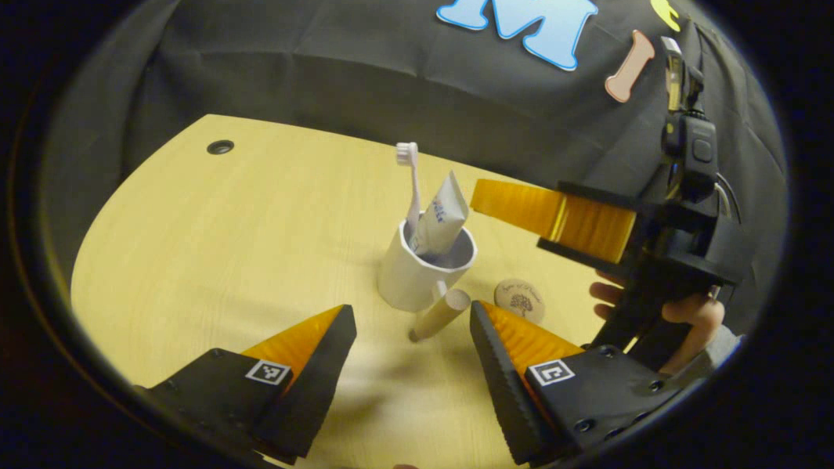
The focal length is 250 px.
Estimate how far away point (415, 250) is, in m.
0.222
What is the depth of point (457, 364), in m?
0.233
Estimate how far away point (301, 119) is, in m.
0.553
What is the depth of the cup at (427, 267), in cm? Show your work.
Actual size ≈ 7.4 cm
Edge pixels: (387, 249), (457, 280)
Size in pixels = √((457 - 387)² + (280 - 249)²) = 77 px
Distance = focal length × actual size / size in pixels = 250 × 7.4 / 77 = 24.0 cm
